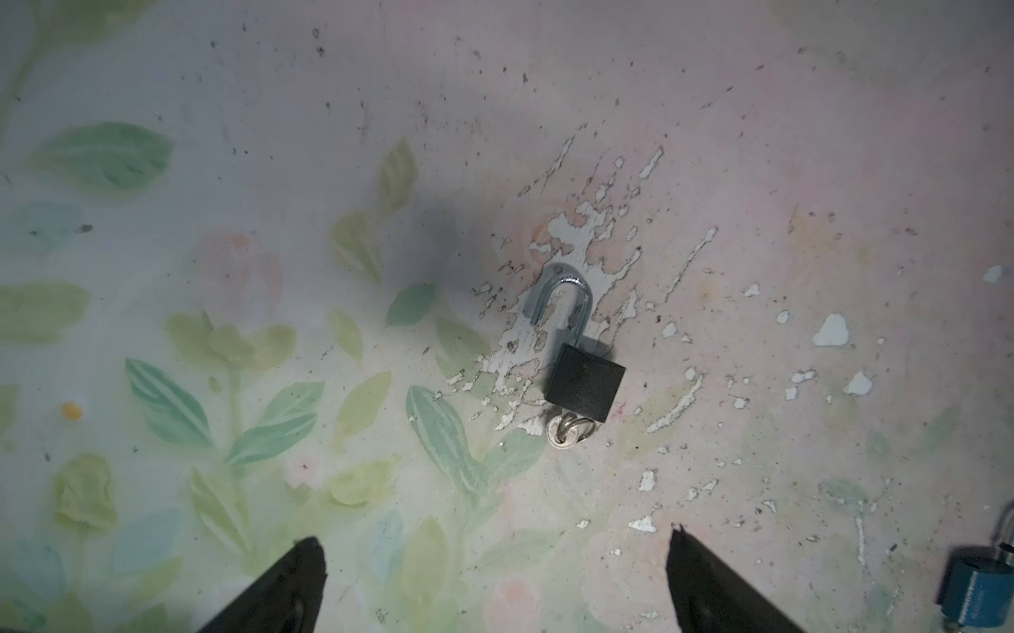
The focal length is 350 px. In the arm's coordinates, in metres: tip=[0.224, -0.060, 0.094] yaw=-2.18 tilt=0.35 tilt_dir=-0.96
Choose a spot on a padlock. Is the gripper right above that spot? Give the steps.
Padlock: pixel (586, 376)
Where the gripper would land: (468, 427)
Error right in the image ≈ 0.056 m
Error up in the image ≈ 0.026 m
Image right, in the arm's axes = (cos(yaw), sin(yaw)) = (cos(-2.18), sin(-2.18)) = (-0.572, -0.820)
Image up, in the arm's axes = (-sin(yaw), cos(yaw)) = (0.820, -0.572)
Move = error right × image right + error up × image up = 0.056 × (-0.572, -0.820) + 0.026 × (0.820, -0.572) = (-0.011, -0.061) m
New position = tip + move = (0.224, -0.060) + (-0.011, -0.061) = (0.213, -0.121) m
Length of the move = √((-0.011)² + (-0.061)²) = 0.062 m
Lined up (within 0.02 m)? 0.062 ≥ 0.02, so no
